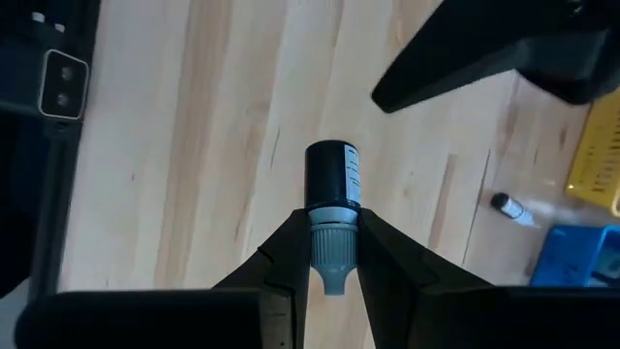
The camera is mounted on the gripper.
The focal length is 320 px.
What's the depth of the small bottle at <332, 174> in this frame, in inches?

~3.9 in

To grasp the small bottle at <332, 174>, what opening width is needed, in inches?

~0.6 in

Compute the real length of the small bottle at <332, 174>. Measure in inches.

~1.9 in

